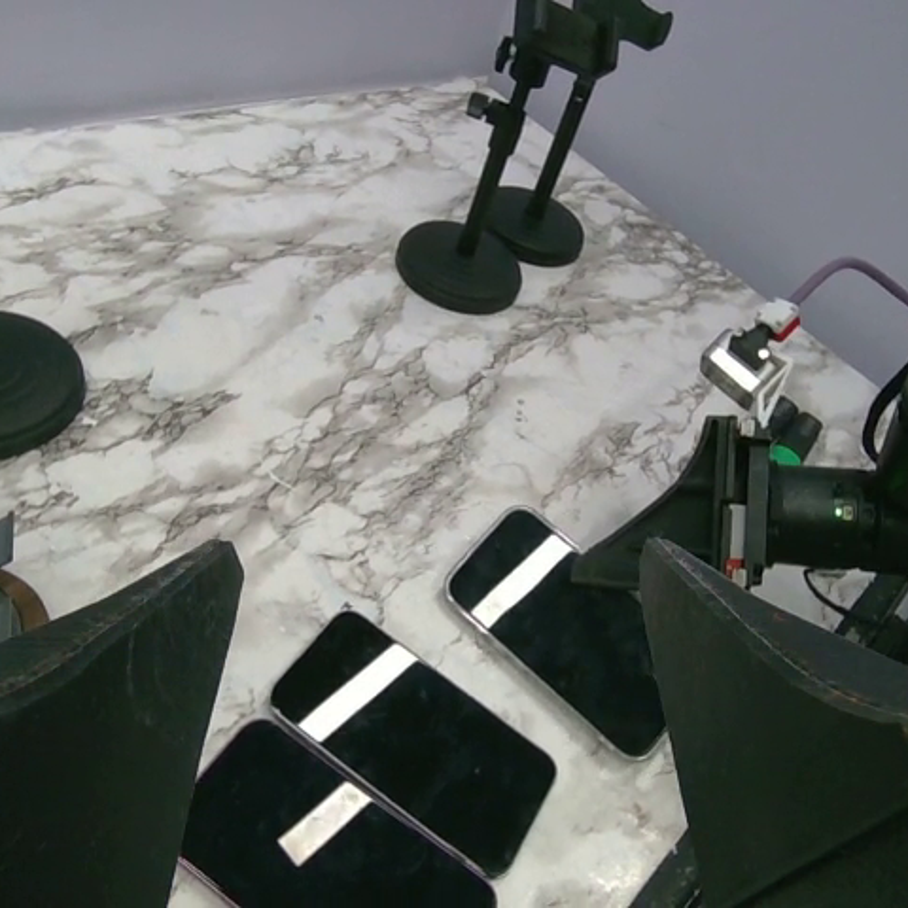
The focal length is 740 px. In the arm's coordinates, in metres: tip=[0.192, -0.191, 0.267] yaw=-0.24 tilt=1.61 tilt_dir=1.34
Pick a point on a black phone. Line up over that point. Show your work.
Black phone: at (280, 833)
Where the gripper would land: (298, 867)
Error right in the image ≈ -0.010 m
Error up in the image ≈ 0.013 m
Image right, in the arm's axes = (cos(yaw), sin(yaw)) = (cos(-0.24), sin(-0.24)) = (0.971, -0.238)
Image up, in the arm's axes = (-sin(yaw), cos(yaw)) = (0.238, 0.971)
Move = error right * image right + error up * image up = -0.010 * (0.971, -0.238) + 0.013 * (0.238, 0.971) = (-0.007, 0.015) m
Goal = tip + move = (0.192, -0.191) + (-0.007, 0.015) = (0.185, -0.176) m
Distance to move = sqrt((-0.007)^2 + 0.015^2) = 0.017 m
Already lined up (within 0.02 m)? 0.017 < 0.02, so yes
